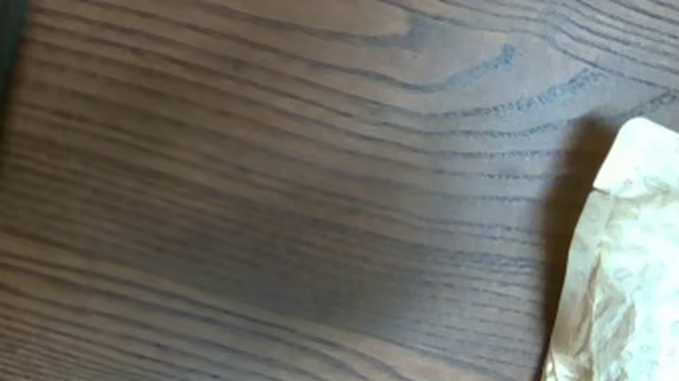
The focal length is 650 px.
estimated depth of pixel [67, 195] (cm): 25
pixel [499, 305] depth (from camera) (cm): 25
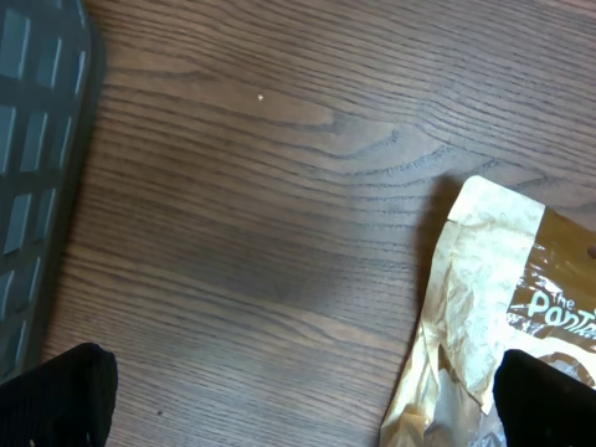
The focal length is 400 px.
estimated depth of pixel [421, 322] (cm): 24
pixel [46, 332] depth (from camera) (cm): 26
